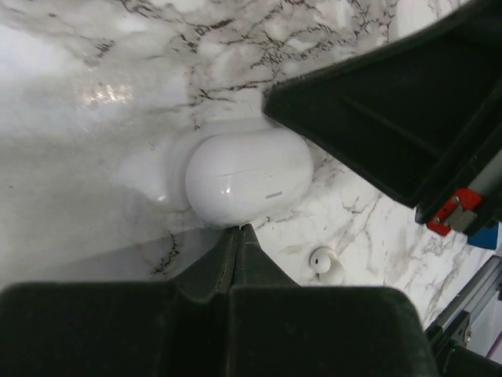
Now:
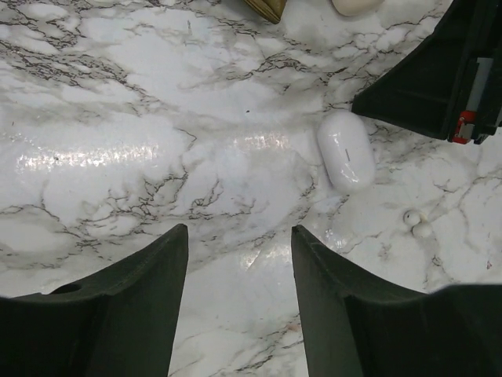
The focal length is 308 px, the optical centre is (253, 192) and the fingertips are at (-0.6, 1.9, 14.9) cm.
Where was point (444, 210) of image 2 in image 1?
[351, 237]
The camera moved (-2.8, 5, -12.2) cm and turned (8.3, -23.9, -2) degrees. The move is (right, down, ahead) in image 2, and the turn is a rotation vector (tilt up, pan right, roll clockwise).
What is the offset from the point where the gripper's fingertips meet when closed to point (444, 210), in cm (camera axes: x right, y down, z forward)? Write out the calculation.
In image 1: (351, 237)
Lens distortion: small
Corrected for the turn = (351, 237) rotated by (-8.3, 23.9, 2) degrees = (531, 312)
Shift in y = 312 - 210 = 102 px
Pixels from centre = 312 - 192 = 120 px
Depth = (focal length × move down - pixels from centre × move ahead) / shift = (308 × 5 - 120 × (-12.2)) / 102 = (1540 - (-1464)) / 102 = 3004 / 102 = 29.5 cm
Right of the camera ≈ 18.6 cm
Down from the camera ≈ 1.7 cm
Offset = (right, down, depth) - fingertips = (18.6, 1.7, 29.5) - (-0.6, 1.9, 14.9) = (19.2, -0.2, 14.6) cm
Would the fingertips close on that exact spot? no
